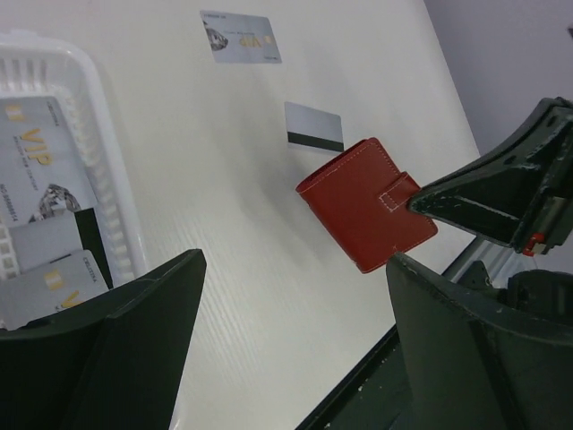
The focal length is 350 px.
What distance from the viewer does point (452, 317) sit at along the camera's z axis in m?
0.09

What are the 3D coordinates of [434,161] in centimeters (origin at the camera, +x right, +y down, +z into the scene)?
(22.8, -8.5, 55.3)

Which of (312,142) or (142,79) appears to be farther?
(312,142)

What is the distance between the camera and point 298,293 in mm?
352

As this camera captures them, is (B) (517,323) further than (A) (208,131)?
No

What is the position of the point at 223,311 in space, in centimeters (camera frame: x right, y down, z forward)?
(-5.8, 8.2, 30.0)

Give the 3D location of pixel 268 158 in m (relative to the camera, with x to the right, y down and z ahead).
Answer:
(-0.023, -0.058, 0.357)

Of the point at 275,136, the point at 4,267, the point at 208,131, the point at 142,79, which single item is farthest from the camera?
the point at 275,136

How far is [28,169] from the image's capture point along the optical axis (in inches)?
8.95

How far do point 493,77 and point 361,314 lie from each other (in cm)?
53.0

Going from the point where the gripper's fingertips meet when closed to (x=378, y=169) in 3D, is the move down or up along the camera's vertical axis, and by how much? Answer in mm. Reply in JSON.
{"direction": "up", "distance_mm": 56}

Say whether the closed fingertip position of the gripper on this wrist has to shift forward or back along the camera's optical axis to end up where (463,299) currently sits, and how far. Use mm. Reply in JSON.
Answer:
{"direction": "back", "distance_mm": 58}

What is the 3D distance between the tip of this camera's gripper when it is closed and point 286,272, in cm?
20.1

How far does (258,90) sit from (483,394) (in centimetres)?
34.4

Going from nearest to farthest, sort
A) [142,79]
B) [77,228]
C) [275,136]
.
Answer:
[77,228] → [142,79] → [275,136]

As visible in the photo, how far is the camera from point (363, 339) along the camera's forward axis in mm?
396

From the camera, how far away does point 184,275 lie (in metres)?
0.12

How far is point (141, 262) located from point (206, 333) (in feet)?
0.31

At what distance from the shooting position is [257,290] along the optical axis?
323mm

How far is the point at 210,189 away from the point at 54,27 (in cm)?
16.6

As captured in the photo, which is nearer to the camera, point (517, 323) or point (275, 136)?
point (517, 323)

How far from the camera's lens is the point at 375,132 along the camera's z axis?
0.47 m

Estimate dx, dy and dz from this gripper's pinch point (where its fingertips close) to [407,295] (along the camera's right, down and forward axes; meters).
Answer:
(0.040, 0.008, -0.028)

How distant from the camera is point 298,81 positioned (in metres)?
0.40

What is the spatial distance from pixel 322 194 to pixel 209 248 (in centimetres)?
10.7

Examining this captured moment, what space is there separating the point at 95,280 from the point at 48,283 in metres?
0.03

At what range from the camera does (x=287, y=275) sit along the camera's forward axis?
34.7cm
